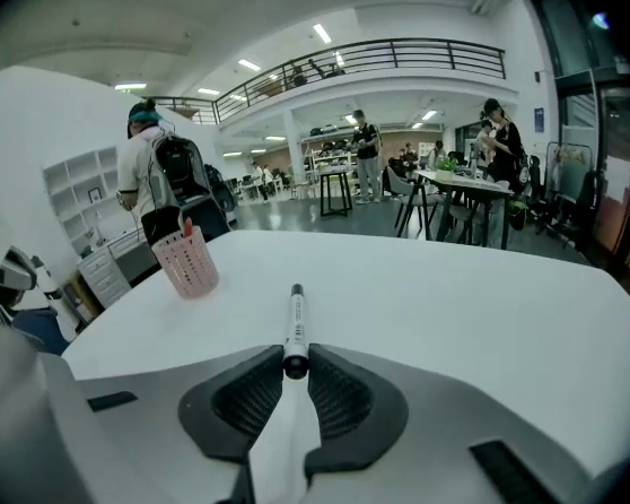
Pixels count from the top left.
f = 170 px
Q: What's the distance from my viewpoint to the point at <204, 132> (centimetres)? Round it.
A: I'd estimate 264cm.
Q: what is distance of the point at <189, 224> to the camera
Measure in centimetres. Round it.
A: The depth is 22cm.
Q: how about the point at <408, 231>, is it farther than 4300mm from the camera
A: No.
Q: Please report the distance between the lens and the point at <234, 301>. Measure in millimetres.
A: Maybe 246mm.
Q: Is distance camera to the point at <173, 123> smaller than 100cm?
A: No.
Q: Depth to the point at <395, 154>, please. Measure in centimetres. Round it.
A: Looks like 492cm.
